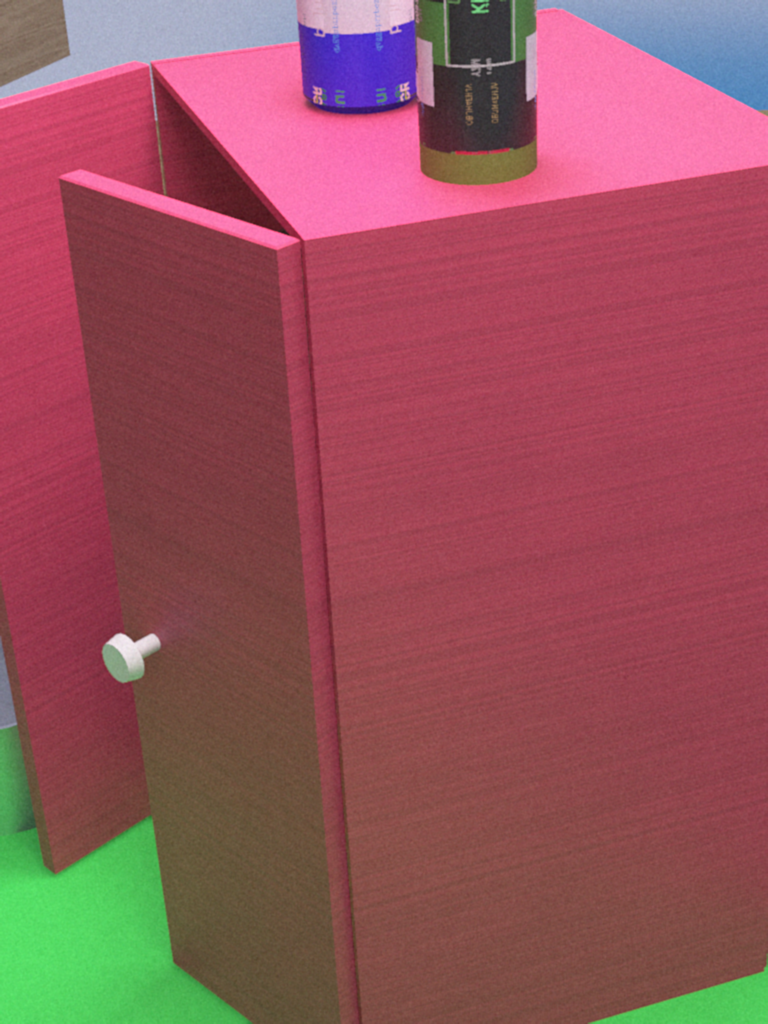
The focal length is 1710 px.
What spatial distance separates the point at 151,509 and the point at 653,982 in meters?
0.44

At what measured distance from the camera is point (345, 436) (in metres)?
0.82

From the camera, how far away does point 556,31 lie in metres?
1.06

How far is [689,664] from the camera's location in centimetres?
95.5

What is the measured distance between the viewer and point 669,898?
40.82 inches

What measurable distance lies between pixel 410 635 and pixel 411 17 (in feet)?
1.08

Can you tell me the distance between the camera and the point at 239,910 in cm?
102.9

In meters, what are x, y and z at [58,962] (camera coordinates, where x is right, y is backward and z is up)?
(-0.215, -1.134, -0.298)

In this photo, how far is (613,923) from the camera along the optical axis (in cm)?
103.1

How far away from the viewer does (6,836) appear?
1.25 m

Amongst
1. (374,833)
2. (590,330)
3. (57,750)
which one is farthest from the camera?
(57,750)

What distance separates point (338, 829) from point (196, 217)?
13.48 inches

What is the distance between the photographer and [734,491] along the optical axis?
35.75 inches

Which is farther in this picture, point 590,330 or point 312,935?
point 312,935

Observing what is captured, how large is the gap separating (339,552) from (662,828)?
0.973 feet

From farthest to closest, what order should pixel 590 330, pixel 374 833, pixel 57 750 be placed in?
pixel 57 750 > pixel 374 833 > pixel 590 330

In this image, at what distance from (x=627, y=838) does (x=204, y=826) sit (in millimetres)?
250

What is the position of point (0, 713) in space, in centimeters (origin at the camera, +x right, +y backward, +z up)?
(-30.7, -137.5, -16.2)

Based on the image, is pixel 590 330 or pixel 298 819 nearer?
pixel 590 330

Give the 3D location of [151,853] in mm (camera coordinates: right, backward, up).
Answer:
(-166, -1224, -244)

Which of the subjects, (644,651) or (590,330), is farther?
(644,651)

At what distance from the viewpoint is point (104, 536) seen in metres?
1.14
